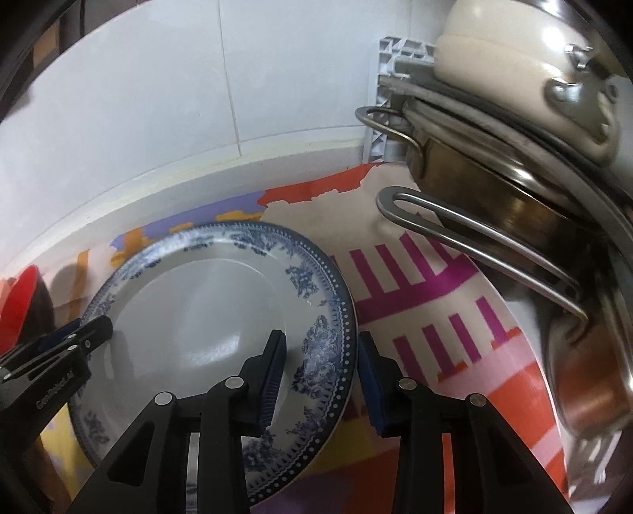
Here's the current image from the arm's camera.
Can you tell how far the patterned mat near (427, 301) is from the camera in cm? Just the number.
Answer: 16.2
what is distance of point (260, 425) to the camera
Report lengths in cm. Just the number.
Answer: 6.4
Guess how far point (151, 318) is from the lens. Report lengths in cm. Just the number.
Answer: 14.4
